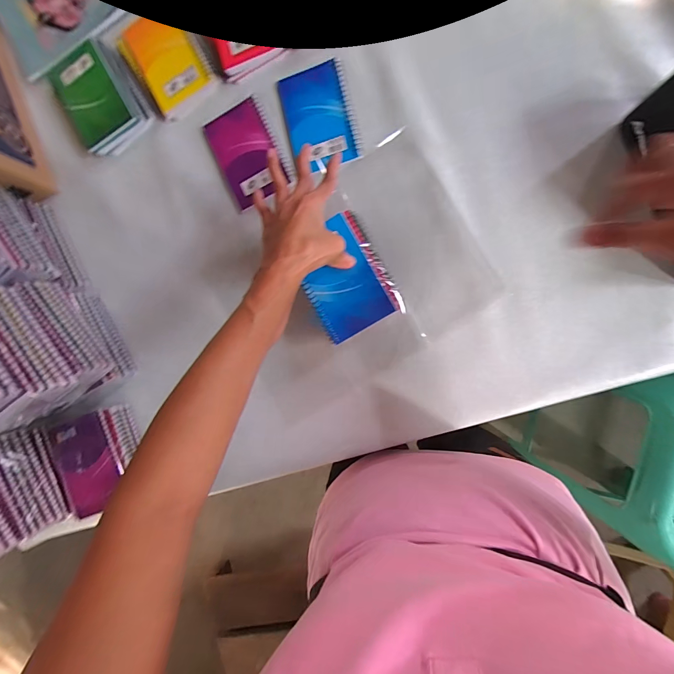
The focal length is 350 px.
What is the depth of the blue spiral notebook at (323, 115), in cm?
44.8
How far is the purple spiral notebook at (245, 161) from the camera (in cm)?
46.7
